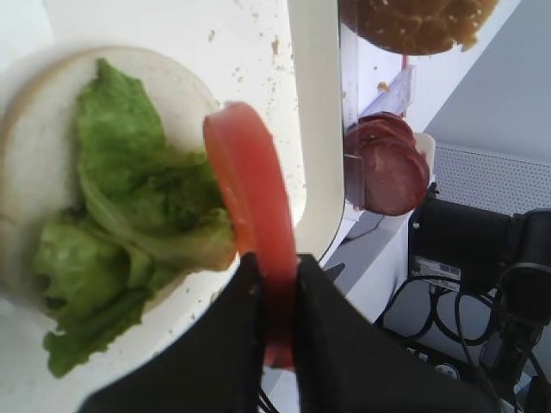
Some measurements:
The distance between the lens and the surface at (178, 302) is 195 mm.
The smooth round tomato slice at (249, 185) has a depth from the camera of 99 mm.
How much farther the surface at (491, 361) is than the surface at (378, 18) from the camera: 290 mm.
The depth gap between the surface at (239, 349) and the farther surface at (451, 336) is 455 mm.
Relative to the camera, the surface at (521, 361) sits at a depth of 484 mm.
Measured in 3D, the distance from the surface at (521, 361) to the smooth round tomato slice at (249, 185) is 519 mm.
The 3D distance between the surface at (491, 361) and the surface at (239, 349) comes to 543 mm.
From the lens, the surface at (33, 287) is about 116 mm away.
